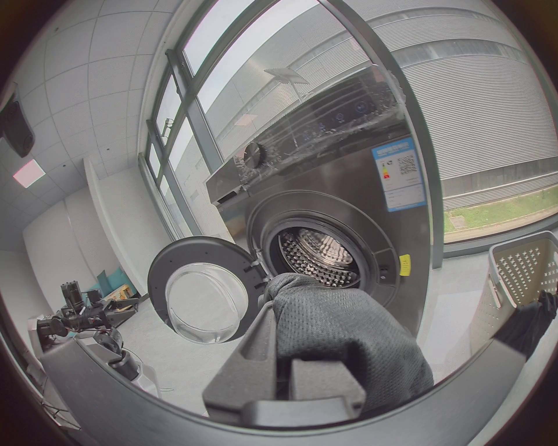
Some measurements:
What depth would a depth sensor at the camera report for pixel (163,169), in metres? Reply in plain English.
In camera coordinates, pixel (163,169) has a depth of 2.26 m.
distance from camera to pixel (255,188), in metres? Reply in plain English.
Relative to the camera, pixel (255,188) sits at a depth of 0.38 m.
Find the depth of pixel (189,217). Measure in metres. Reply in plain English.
The scene depth at pixel (189,217) is 2.44 m.
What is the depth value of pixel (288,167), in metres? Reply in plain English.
Pixel (288,167) has a depth from the camera of 0.30 m.
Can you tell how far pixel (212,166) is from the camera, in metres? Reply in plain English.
Seen from the camera, pixel (212,166) lies at a depth of 1.32 m.
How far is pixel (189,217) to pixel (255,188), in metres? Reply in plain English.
Straight-line distance, pixel (189,217) to pixel (255,188): 2.57 m.
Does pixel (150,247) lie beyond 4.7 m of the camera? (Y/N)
N
